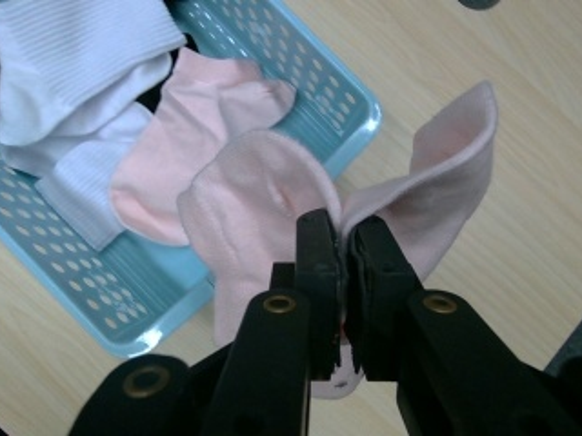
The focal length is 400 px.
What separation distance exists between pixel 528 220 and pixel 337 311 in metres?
0.30

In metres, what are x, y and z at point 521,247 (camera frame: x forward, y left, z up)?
(0.315, -0.188, -0.024)

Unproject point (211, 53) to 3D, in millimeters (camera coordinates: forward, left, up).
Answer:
(317, 63, 132)

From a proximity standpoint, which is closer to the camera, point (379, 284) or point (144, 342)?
point (379, 284)

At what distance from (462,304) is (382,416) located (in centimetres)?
27.2

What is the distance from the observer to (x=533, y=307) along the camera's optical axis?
312 mm

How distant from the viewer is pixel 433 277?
310mm

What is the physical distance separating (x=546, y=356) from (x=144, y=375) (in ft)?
1.15

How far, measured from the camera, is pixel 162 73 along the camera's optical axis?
285 mm

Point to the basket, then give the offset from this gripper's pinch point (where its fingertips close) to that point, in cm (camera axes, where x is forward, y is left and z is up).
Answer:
[126, 300], offset (15.6, 12.2, -4.9)

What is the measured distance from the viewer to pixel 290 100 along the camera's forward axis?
0.30 m

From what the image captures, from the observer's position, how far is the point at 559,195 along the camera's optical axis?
1.050 ft

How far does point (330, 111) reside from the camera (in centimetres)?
28.5

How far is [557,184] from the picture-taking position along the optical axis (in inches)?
12.64

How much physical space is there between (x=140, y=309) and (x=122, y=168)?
9.9 centimetres

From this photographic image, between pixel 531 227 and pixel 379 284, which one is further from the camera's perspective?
pixel 531 227

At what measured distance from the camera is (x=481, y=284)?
0.31 metres

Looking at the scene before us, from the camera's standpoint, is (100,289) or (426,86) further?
(426,86)
